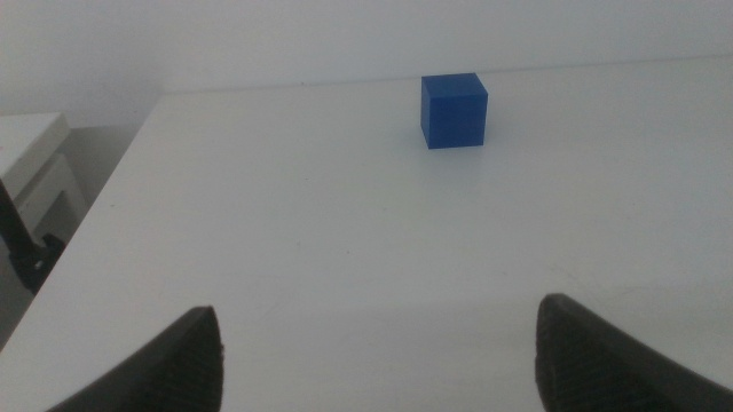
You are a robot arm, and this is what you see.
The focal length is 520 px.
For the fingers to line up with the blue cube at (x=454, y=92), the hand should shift 0.071 m right.
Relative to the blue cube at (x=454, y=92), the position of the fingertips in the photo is lower.
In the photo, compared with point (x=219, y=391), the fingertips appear higher.
